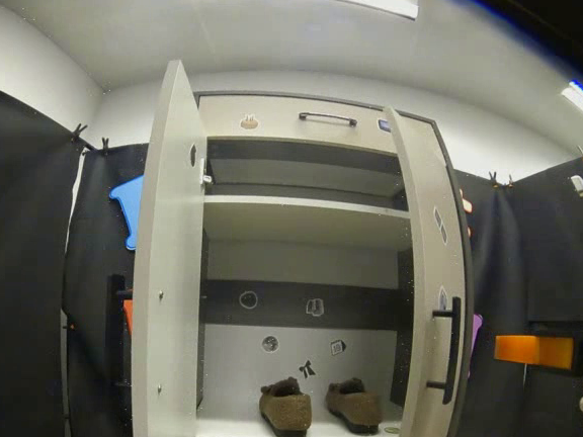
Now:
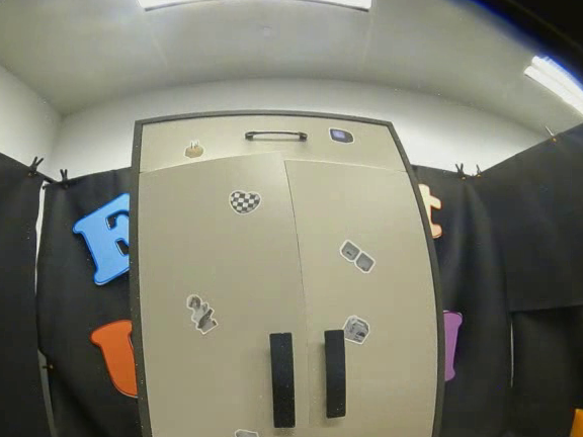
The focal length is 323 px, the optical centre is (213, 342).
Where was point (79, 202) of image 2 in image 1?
[118, 170]
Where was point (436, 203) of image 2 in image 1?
[468, 207]
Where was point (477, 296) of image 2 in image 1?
[498, 302]
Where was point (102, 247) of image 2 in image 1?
[137, 214]
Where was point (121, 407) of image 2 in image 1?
hidden
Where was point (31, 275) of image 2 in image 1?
[63, 235]
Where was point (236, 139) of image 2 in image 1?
[289, 117]
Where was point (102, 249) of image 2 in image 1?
[137, 216]
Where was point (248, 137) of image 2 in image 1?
[301, 117]
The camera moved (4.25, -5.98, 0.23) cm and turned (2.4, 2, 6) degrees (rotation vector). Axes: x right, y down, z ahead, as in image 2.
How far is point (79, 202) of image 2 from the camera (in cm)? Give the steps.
Same point in image 1: (118, 170)
Lens distortion: too large to triangulate
Estimated depth ≈ 114.0 cm
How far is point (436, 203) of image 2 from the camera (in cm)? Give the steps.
Same point in image 1: (468, 207)
Lens distortion: too large to triangulate
Estimated depth ≈ 97.8 cm
